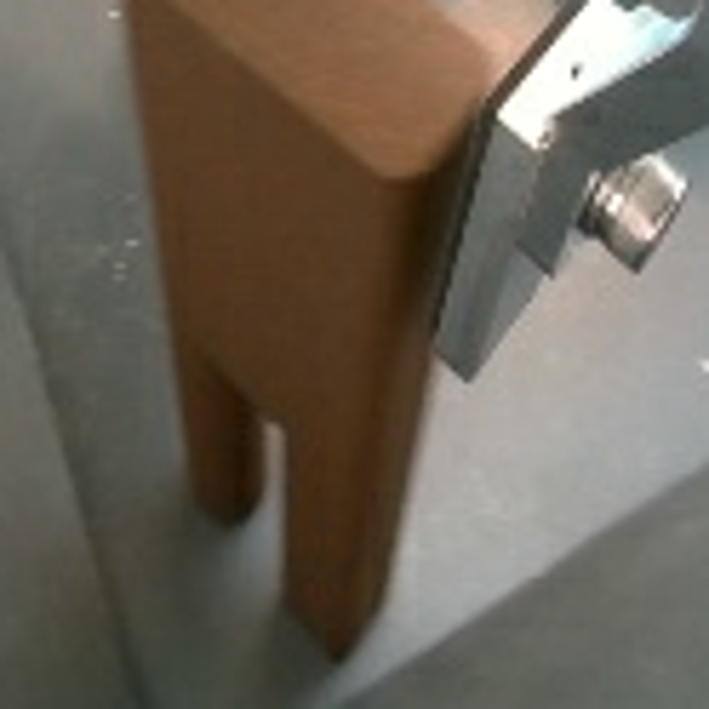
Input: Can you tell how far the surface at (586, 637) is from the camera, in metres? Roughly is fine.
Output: Approximately 0.22 m.
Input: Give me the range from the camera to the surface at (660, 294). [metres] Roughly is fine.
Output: Approximately 0.30 m.
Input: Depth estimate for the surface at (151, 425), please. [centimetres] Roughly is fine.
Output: Approximately 26 cm.
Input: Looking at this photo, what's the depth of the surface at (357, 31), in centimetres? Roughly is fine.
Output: Approximately 12 cm.
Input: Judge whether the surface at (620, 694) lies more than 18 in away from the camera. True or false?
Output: False.
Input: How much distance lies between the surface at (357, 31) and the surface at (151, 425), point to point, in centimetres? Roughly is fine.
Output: Approximately 16 cm.
